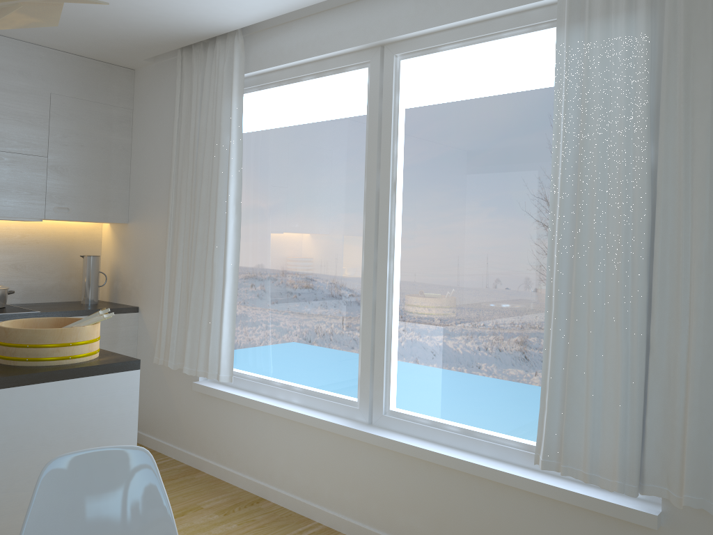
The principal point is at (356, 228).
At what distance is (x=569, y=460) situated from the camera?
224 cm

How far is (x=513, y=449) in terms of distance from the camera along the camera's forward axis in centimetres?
258

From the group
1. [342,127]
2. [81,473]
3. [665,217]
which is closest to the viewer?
[81,473]

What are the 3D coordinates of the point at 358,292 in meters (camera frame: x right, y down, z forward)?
(0.01, 0.33, 3.21)

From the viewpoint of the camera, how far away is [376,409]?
306cm

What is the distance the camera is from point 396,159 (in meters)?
3.07

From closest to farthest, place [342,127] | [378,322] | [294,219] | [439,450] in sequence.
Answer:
1. [439,450]
2. [378,322]
3. [342,127]
4. [294,219]

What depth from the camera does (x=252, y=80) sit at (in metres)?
3.81

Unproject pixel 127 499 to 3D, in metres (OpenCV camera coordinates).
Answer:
(-0.58, 0.69, 1.57)

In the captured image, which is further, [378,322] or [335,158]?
[335,158]

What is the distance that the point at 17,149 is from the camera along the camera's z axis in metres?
4.00

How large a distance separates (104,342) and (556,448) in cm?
314

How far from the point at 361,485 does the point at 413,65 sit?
6.84 feet

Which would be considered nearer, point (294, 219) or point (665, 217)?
point (665, 217)

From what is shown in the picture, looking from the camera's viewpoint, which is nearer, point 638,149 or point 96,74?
point 638,149

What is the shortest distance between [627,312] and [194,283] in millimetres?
2547

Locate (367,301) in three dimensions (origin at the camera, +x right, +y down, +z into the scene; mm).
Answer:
(58, 372, 3127)

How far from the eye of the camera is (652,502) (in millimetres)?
2224

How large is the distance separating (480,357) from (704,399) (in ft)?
3.09

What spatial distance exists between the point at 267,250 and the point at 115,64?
6.47 feet

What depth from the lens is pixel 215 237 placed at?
146 inches

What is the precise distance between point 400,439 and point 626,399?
1.10 metres

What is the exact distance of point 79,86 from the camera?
14.1 ft
